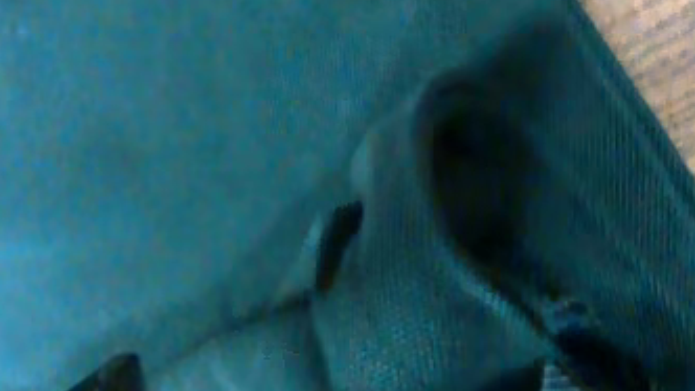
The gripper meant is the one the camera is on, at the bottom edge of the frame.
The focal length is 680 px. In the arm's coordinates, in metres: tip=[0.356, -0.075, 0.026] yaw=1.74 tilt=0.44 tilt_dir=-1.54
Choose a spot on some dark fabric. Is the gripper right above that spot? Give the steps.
Dark fabric: at (172, 97)
Where the gripper would land: (415, 306)
Gap right in the image: about -0.062 m
Gap up in the image: about 0.023 m
Image right, in the arm's axes = (cos(yaw), sin(yaw)) = (cos(1.74), sin(1.74)) = (-0.168, 0.986)
Image up, in the arm's axes = (-sin(yaw), cos(yaw)) = (-0.986, -0.168)
Move = gap right * image right + gap up * image up = -0.062 * (-0.168, 0.986) + 0.023 * (-0.986, -0.168) = (-0.012, -0.065) m
New position = tip + move = (0.356, -0.075) + (-0.012, -0.065) = (0.344, -0.140) m
Distance to move = sqrt((-0.012)^2 + (-0.065)^2) = 0.066 m
Lined up (within 0.02 m)? 0.066 >= 0.02, so no
